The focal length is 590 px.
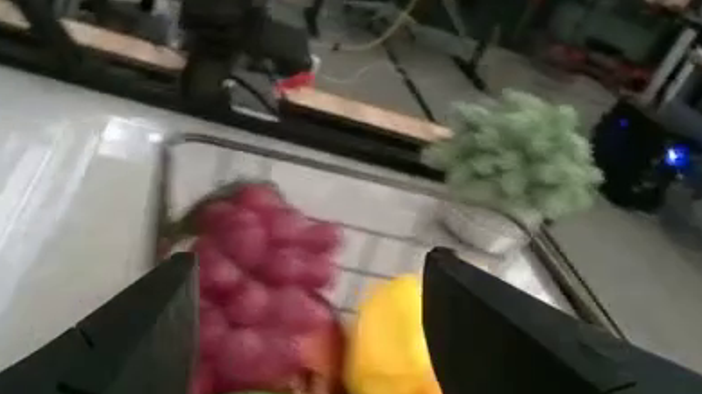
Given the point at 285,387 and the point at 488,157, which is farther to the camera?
the point at 488,157

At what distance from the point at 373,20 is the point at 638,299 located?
8.753 feet

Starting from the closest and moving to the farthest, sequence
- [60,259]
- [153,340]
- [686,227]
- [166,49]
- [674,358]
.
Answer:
[153,340] < [60,259] < [166,49] < [674,358] < [686,227]

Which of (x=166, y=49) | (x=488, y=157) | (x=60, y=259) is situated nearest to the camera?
(x=60, y=259)

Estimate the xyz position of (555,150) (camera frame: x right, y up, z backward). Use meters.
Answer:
(0.170, 0.040, -0.523)

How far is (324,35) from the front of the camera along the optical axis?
12.765 feet

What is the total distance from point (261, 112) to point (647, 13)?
459.6cm

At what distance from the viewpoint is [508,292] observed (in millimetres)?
90

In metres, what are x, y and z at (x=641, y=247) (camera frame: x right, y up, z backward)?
(1.344, -0.234, -2.953)

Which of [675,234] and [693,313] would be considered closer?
[693,313]

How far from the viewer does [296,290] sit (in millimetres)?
257

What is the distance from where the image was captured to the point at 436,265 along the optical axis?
0.339 feet

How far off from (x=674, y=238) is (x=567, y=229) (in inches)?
29.26

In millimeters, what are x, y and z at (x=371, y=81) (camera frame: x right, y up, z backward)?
(111, 691, -3543)

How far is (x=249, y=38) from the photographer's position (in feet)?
1.92

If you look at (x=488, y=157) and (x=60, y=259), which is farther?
(x=488, y=157)

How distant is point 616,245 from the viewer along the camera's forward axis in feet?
9.39

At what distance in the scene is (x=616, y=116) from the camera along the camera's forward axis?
342.8cm

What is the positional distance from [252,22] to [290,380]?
412 millimetres

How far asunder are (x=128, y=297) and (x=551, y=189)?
18.94 inches

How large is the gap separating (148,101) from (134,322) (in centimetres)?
54.2

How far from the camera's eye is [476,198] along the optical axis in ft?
1.74

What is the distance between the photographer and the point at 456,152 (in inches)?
21.62
